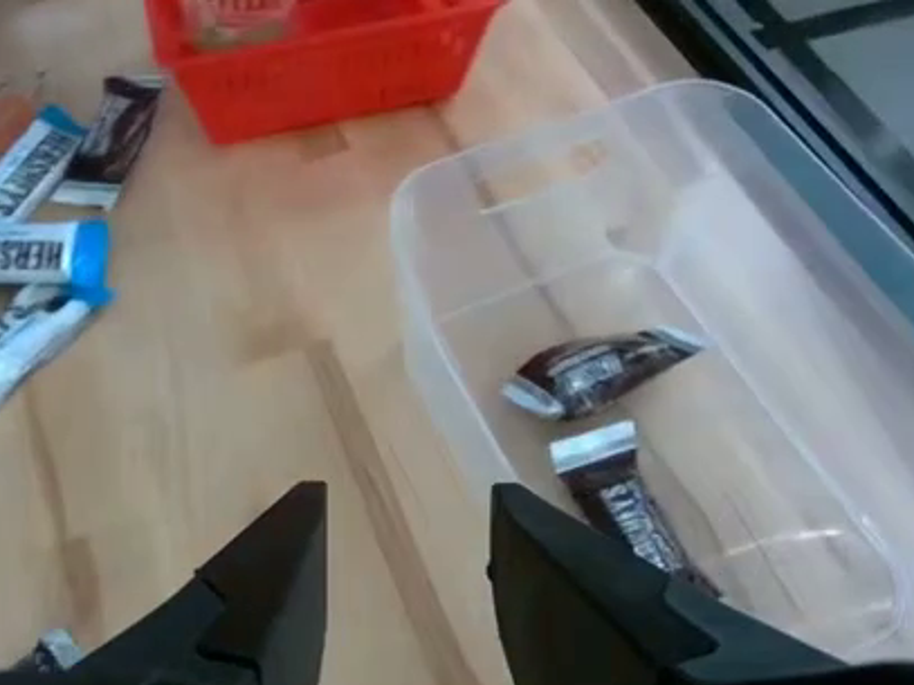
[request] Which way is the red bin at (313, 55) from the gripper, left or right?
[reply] The lateral correction needed for the red bin at (313, 55) is to the left.
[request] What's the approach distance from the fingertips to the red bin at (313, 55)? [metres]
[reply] Ignoring sideways offset, the red bin at (313, 55) is ahead of the fingertips along the approach axis by 0.245m.
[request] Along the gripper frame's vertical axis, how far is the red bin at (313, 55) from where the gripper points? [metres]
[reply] The TCP, moving up or down in the tool frame to center on the red bin at (313, 55), needs to go 0.084m up.
